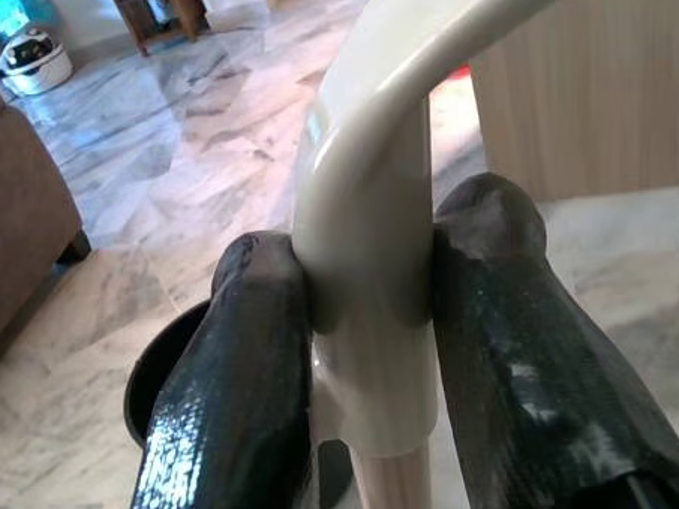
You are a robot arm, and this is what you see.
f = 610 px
> Distance from camera: which is greater, the point at (579, 60) or the curved cream grip @ (382, 241)?
The point at (579, 60)
> Taking depth into account, what's the distance between the curved cream grip @ (382, 241) and the point at (340, 415)? No need to be exact. Spell it out.
Two inches
> Q: distance between the point at (579, 60) and the point at (318, 205)? No need to be exact. Spell it out.
Forty-four inches
> Distance of the point at (505, 65) from the lens? No need to be exact. Spell it out.
Forty-three inches
> In terms of distance from the camera, does the point at (340, 415) exceed the point at (667, 253)?
No
> the depth at the point at (561, 295)? No need to be exact. Spell it out.
Three inches
